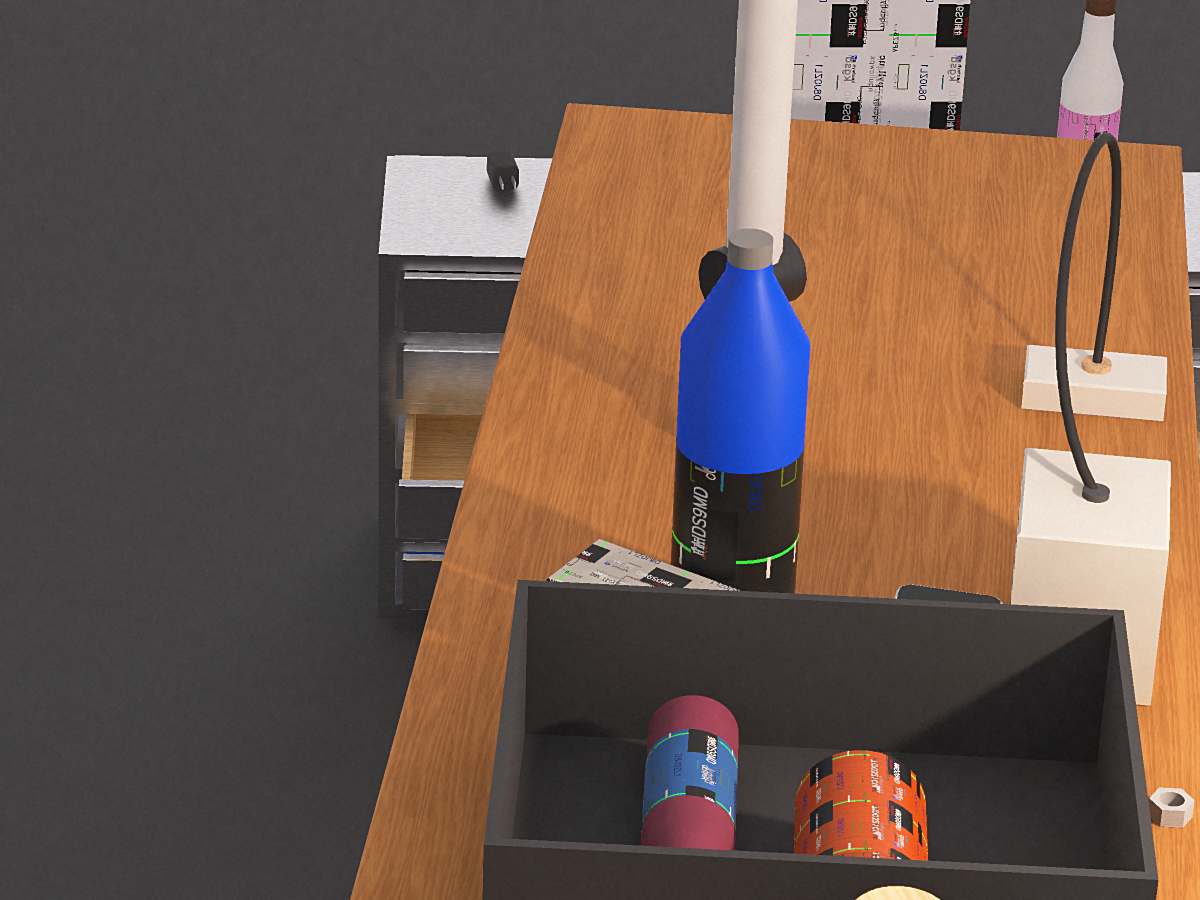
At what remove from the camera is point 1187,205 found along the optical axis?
3.911 m

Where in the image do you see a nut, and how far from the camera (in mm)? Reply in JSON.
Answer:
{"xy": [1171, 807], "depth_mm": 2543}

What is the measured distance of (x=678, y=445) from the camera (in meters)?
2.650

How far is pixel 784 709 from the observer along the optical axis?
2.595 m

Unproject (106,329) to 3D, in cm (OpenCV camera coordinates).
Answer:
(-57.2, -14.0, 449.7)

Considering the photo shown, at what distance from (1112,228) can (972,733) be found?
1.822 ft

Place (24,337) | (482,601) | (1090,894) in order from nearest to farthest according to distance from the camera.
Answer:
(1090,894)
(482,601)
(24,337)

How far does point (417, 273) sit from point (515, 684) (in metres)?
1.363

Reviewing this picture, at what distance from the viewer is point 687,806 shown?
2443 mm

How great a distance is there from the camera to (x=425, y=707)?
264.4 cm

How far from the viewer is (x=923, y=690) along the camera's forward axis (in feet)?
8.472

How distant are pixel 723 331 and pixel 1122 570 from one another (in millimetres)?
316

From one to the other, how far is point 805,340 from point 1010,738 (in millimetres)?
300

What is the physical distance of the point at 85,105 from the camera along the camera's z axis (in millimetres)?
5027

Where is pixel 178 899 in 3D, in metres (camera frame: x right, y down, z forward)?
(-0.386, 0.411, 3.548)

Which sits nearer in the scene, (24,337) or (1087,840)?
(1087,840)

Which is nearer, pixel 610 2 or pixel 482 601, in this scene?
pixel 482 601

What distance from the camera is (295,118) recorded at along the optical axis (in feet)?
16.439
